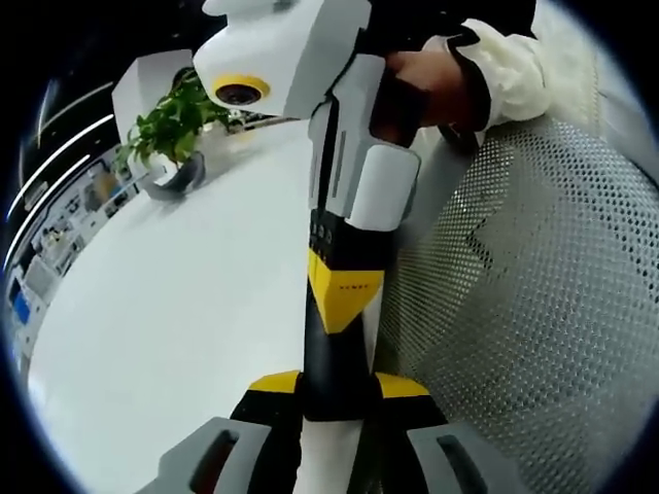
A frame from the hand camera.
The depth gap between the surface at (x=389, y=224) and the farther surface at (x=183, y=172) is thirty-four centimetres.
The distance between the camera and the surface at (x=286, y=156) comes out to forty-eight centimetres.
The Euclidean distance from the surface at (x=389, y=224) to the surface at (x=228, y=300) measures sixteen centimetres.
The surface at (x=284, y=334) lies at a distance from the surface at (x=331, y=256) of about nine centimetres.
The nearer to the camera, of the surface at (x=223, y=208) and the surface at (x=284, y=334), is the surface at (x=284, y=334).
In this photo, of the surface at (x=331, y=256) and the surface at (x=228, y=300), the one closer to the camera is the surface at (x=331, y=256).
The 3D distance between the surface at (x=183, y=172) and the surface at (x=286, y=156) comes to twenty-eight centimetres.
